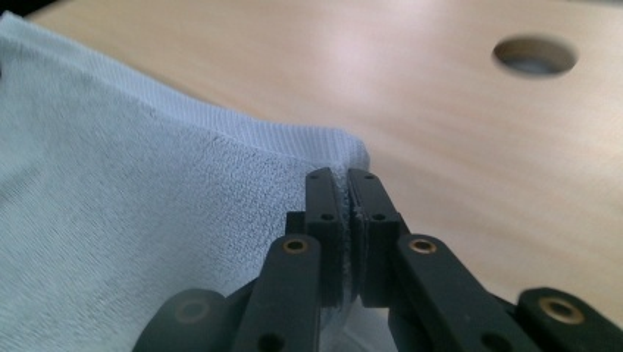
**Question:** Report the depth value at point <130, 185>. [millimeters] Digits only.
**Answer:** 181

**Question:** Point <403, 260> is how far from point <130, 185>? [millimeters] Digits only.
**Answer:** 168

**Question:** Depth of point <525, 140> from the viewer? [millimeters] Digits only.
**Answer:** 178

